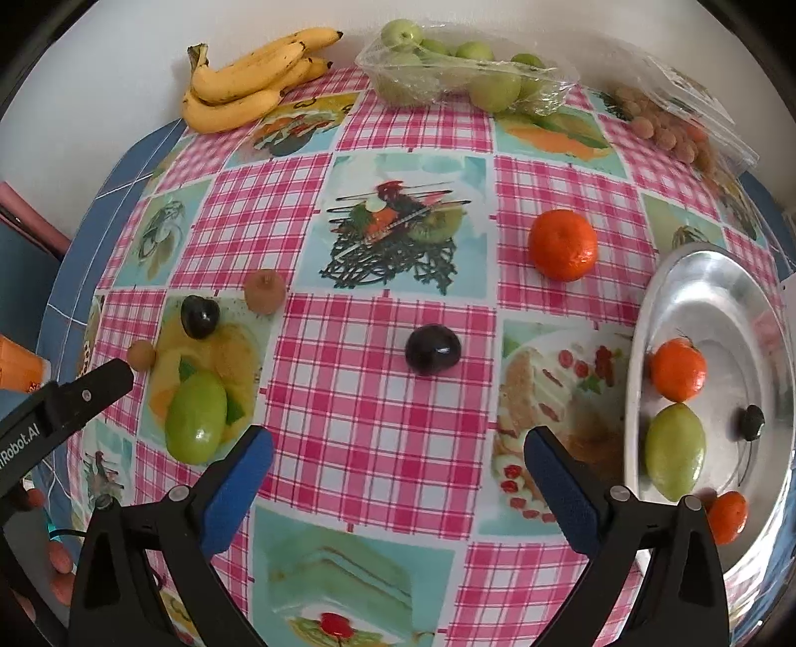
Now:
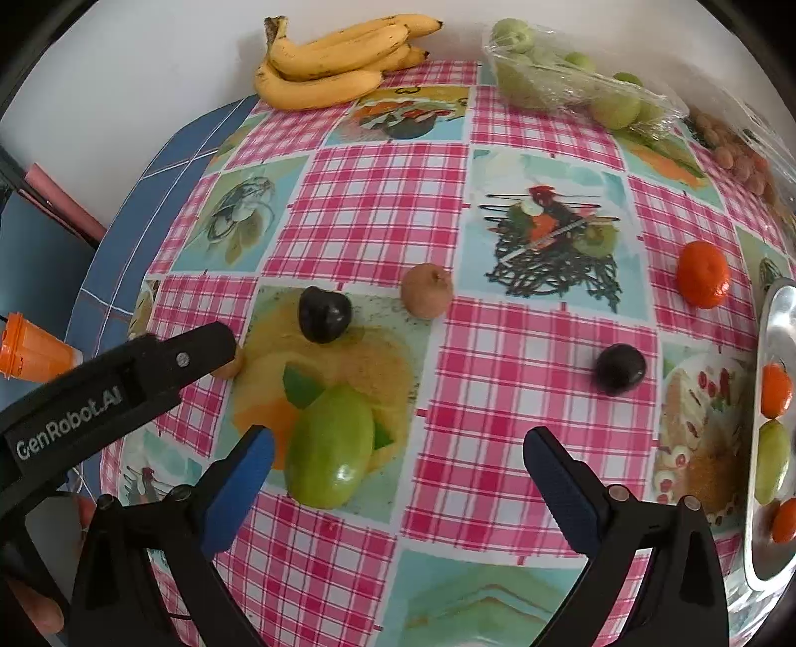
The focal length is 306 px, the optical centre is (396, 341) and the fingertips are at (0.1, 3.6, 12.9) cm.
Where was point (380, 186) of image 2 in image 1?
[255, 203]
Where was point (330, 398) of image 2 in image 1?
[192, 380]
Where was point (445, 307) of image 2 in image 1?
[281, 303]
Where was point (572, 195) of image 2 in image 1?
[421, 185]
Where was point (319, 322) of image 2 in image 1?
[193, 323]
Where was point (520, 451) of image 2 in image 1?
[338, 425]
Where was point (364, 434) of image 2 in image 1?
[216, 406]
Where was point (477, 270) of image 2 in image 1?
[314, 269]
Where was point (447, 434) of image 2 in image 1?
[280, 408]
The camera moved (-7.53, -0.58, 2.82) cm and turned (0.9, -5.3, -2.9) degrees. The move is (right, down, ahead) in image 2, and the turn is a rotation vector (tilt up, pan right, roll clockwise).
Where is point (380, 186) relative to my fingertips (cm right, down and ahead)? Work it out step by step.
Same point in image 1: (255, 203)
Lens distortion: too large to triangulate
Depth ≈ 18.7 cm
Right of the camera ≈ -1.1 cm
Down from the camera ≈ -10.5 cm
Offset = (right, down, depth) - fingertips = (-1.1, -10.5, 18.7) - (0.1, 3.6, 12.9) = (-1.2, -14.1, 5.8) cm
Is that point where the fingertips would close? no
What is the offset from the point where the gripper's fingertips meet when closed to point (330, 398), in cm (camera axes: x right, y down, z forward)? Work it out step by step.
Same point in image 1: (192, 380)
Lens distortion: too large to triangulate
Depth ≈ 12.7 cm
Right of the camera = (x - centre x) * depth / focal length = (330 - 396) * 12.7 / 306 = -2.7 cm
Down from the camera = (y - centre y) * depth / focal length = (398 - 341) * 12.7 / 306 = 2.4 cm
Offset = (right, down, depth) - fingertips = (-2.7, 2.4, 12.7) - (0.1, 3.6, 12.9) = (-2.8, -1.2, -0.2) cm
Is that point where the fingertips would close? maybe
